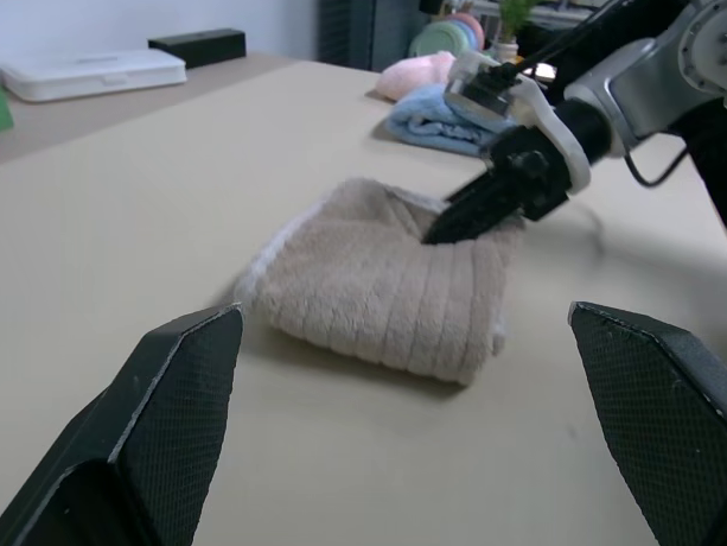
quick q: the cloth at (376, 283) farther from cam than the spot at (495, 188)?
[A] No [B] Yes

A

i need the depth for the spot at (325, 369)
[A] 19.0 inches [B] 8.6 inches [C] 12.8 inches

B

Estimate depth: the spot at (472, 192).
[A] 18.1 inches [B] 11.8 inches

B

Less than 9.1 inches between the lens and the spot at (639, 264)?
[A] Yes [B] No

B

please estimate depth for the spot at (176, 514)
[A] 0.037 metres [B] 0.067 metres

B

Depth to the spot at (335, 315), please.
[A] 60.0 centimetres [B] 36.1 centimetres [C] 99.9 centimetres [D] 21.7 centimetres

D

